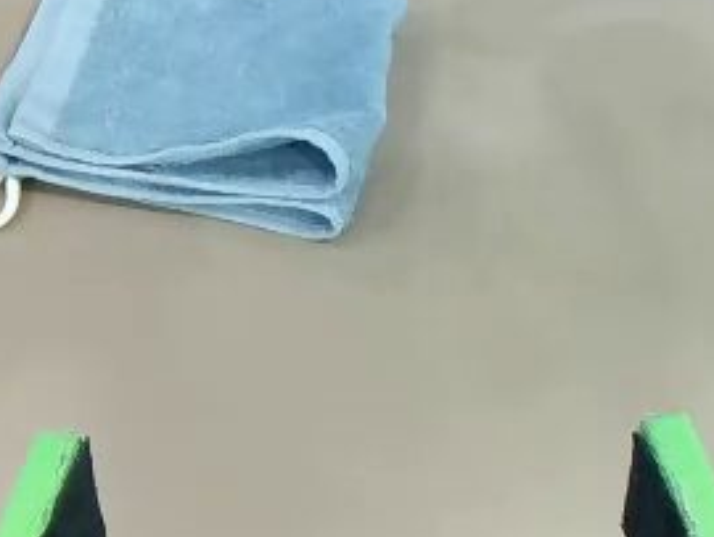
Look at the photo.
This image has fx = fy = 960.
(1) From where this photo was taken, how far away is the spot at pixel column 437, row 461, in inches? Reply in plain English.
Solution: The image puts the spot at pixel column 437, row 461 at a depth of 14.6 inches.
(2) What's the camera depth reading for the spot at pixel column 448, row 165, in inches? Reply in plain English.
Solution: Judging by eye, the spot at pixel column 448, row 165 is 18.2 inches from the camera.
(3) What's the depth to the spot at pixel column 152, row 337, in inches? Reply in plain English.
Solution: The distance between the lens and the spot at pixel column 152, row 337 is 15.1 inches.
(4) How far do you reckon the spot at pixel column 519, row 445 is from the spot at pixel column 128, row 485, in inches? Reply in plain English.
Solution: The real-world distance between the spot at pixel column 519, row 445 and the spot at pixel column 128, row 485 is approximately 6.1 inches.
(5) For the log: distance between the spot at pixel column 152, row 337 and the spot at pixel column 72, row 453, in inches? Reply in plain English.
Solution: The spot at pixel column 152, row 337 and the spot at pixel column 72, row 453 are 10.4 inches apart.
